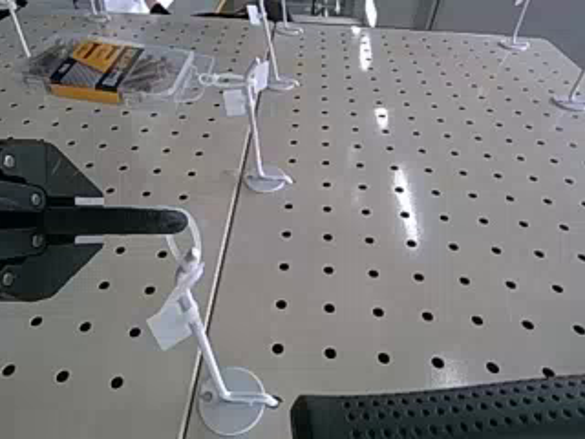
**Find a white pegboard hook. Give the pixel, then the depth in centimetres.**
[205, 342], 16 centimeters

